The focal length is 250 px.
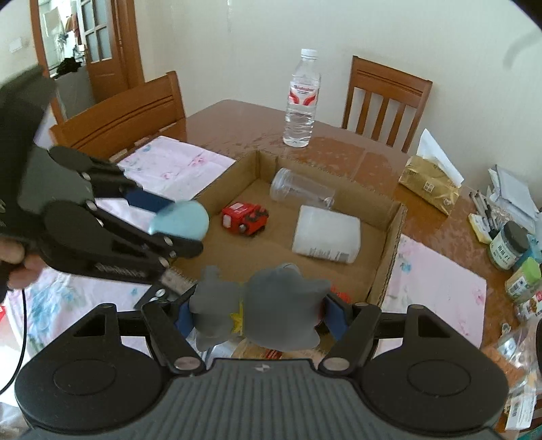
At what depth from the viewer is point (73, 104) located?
1887 millimetres

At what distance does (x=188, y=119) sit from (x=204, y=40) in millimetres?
1086

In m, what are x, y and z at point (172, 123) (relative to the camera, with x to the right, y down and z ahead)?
(-0.262, -0.317, 0.652)

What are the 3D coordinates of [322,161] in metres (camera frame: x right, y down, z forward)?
(0.126, -0.148, 0.504)

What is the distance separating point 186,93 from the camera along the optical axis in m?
1.614

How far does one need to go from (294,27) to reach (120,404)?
141.9 centimetres

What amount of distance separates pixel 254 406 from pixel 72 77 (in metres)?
3.082

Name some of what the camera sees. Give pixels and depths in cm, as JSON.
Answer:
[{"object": "grey toy", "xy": [271, 311], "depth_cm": 11.7}]

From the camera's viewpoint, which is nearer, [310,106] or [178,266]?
[178,266]

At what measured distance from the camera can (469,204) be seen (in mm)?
443

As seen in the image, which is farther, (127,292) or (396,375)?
(127,292)

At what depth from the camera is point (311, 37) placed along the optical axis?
37.65 inches

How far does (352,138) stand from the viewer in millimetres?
581

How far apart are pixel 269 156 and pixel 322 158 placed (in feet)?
0.572

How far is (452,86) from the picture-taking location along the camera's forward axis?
74.9cm

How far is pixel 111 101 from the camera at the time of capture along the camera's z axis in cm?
49.6

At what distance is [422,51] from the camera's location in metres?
0.722

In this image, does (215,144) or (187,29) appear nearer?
(215,144)
